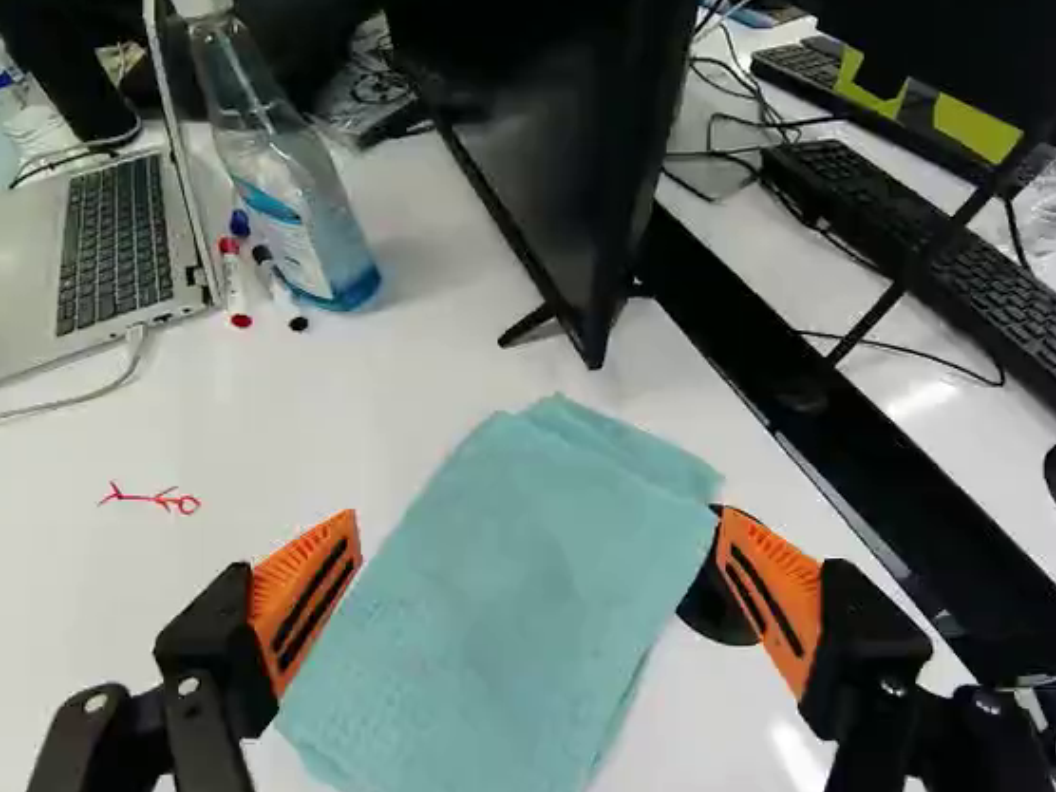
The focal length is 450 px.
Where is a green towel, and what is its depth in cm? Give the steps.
Position in the image: (485, 633)
Edge pixels: (383, 542), (633, 694)
Apparent size = √((633 - 383)² + (694 - 542)²) = 293 px
True size ≈ 17.9 cm
Depth = focal length · true size / apparent size = 450 · 17.9 / 293 = 27.5 cm
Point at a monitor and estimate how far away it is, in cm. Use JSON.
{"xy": [540, 99], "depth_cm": 26.4}
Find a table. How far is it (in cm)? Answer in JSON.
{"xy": [390, 392], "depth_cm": 37.6}
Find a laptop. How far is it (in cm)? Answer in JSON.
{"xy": [114, 234], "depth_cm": 46.4}
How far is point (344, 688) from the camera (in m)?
0.254
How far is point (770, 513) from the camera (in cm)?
32.1
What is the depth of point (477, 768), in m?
0.231
